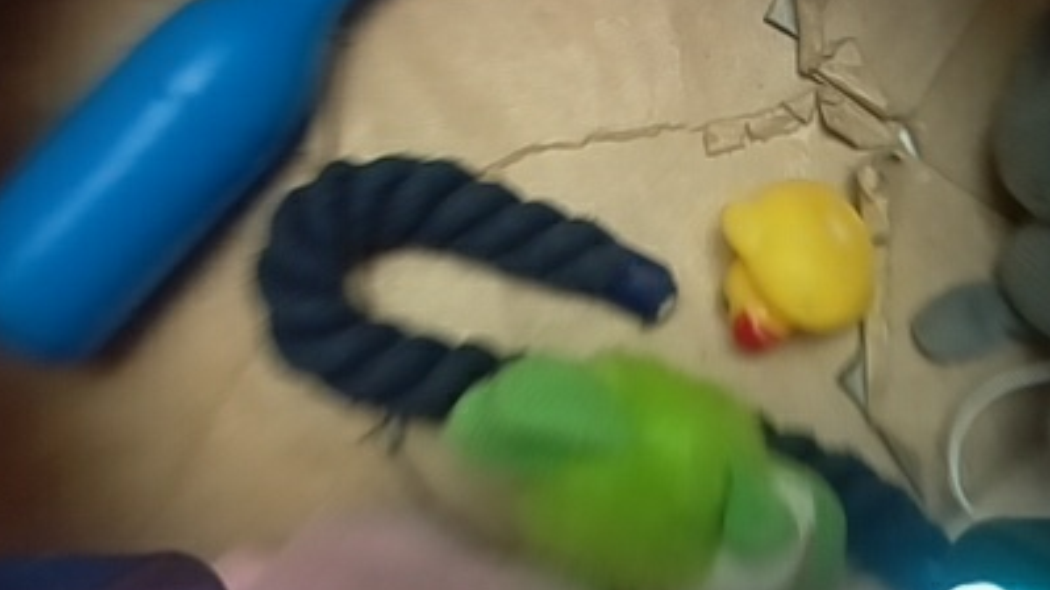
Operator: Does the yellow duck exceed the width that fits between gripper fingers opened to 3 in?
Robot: no
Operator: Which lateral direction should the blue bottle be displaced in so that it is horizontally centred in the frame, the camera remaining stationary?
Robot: right
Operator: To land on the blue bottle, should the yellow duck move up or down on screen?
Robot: up
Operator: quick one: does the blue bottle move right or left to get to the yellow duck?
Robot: right
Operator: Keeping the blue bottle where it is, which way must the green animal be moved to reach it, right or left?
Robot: left
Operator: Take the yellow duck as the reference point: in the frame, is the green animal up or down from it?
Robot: down
